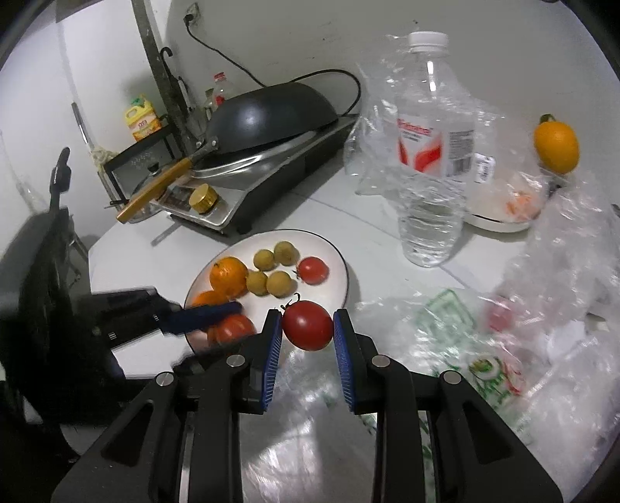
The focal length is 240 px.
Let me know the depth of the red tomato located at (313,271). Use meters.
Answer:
around 0.24 m
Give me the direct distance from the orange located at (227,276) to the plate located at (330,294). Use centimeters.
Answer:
around 11 cm
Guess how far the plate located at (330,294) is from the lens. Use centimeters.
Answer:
around 22 cm
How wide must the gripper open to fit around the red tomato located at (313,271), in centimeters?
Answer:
around 3 cm
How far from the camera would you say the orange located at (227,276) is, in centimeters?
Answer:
around 24 cm
